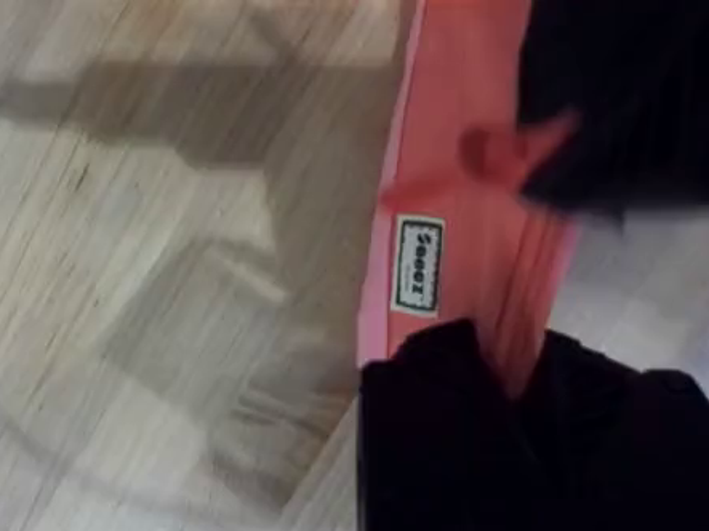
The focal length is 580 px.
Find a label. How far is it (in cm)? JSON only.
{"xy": [420, 266], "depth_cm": 19.7}
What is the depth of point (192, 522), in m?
0.264
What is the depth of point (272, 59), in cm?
23.5
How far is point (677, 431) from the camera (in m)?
0.140
